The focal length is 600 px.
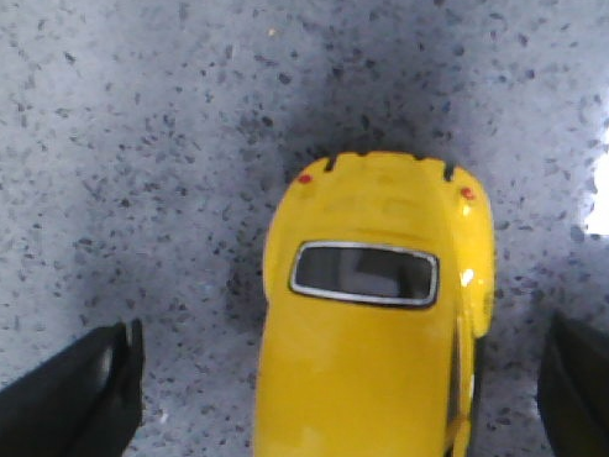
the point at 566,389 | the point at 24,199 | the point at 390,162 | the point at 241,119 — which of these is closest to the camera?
the point at 566,389

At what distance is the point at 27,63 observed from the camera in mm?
157

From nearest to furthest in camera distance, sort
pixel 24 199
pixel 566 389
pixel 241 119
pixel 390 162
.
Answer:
1. pixel 566 389
2. pixel 390 162
3. pixel 241 119
4. pixel 24 199

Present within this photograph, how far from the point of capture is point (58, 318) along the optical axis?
6.51 inches

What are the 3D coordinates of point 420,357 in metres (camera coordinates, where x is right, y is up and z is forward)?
(0.019, -0.021, 0.099)

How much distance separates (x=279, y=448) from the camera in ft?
0.342

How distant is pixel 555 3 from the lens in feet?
0.391

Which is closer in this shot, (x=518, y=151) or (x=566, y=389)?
(x=566, y=389)

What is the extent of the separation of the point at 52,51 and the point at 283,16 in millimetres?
61

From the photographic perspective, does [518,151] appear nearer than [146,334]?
Yes

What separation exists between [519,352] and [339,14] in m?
0.084

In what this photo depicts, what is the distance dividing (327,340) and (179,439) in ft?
0.254

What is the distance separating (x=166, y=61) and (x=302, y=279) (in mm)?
71

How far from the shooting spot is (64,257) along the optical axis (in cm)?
16.2

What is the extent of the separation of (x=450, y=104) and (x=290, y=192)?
1.57 inches

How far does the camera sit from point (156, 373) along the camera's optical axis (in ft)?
0.522

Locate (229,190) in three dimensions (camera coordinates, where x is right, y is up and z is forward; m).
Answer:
(-0.018, 0.009, 0.146)

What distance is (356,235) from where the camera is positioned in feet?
0.345

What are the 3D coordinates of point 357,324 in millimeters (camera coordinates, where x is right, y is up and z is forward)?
(9, -16, 100)

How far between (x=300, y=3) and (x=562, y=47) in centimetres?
5.6

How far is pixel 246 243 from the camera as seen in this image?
5.76 inches

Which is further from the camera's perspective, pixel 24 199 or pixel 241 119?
pixel 24 199

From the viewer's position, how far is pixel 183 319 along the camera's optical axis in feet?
0.508
